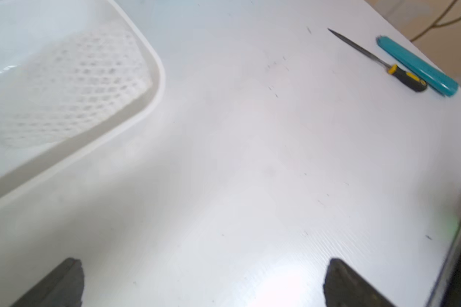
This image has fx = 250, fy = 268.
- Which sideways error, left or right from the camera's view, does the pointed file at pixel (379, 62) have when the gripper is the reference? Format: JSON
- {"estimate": "right"}
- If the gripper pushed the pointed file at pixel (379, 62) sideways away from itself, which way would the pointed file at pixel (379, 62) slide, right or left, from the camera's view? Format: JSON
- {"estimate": "right"}
